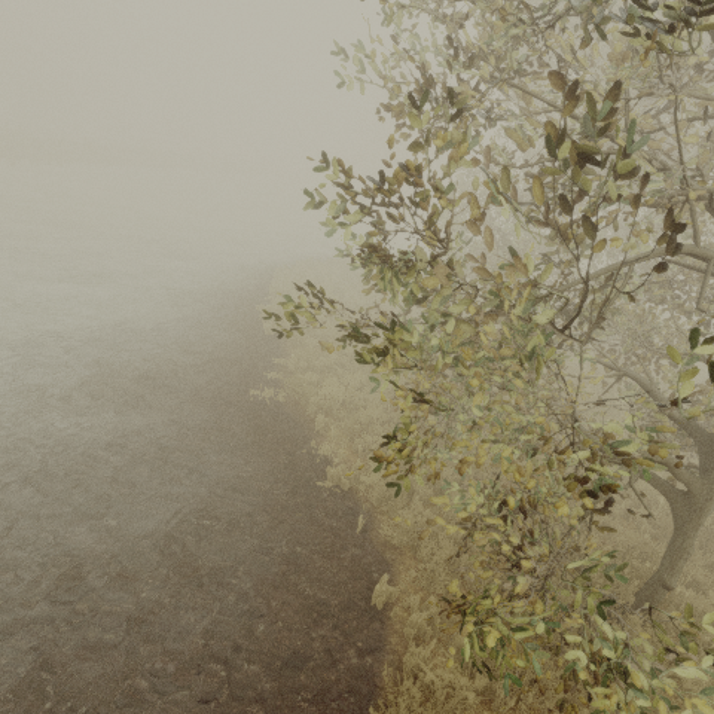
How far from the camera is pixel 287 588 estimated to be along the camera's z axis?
18.7 ft

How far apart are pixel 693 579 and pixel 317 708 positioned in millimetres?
5989

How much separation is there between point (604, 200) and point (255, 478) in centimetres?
629

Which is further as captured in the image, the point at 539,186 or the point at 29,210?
the point at 29,210

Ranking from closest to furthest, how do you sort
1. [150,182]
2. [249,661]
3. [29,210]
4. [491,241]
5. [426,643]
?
1. [491,241]
2. [249,661]
3. [426,643]
4. [29,210]
5. [150,182]

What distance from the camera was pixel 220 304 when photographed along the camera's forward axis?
15.1 metres

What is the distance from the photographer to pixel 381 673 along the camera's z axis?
487 cm

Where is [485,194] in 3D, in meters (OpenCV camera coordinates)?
(4.91, -6.09, 18.16)

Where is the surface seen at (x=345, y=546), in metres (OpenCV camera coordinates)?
(-0.14, 2.66, 6.51)

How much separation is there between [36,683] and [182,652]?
4.01 feet

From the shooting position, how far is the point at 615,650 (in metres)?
3.52

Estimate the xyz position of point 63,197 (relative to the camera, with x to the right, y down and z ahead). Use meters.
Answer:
(-15.02, -8.12, 26.11)

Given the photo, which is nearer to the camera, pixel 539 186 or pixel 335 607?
pixel 539 186

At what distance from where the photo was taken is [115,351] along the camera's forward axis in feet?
35.4

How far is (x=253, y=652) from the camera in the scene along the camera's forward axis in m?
4.90

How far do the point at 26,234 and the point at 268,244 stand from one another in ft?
34.3

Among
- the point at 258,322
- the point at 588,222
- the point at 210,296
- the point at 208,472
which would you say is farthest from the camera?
the point at 210,296

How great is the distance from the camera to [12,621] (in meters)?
4.85

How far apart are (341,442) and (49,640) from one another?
5.19 m

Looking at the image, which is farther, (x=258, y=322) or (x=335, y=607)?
(x=258, y=322)

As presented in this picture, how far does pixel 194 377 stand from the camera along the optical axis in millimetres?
10349

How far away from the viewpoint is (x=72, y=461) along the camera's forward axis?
7.23 metres
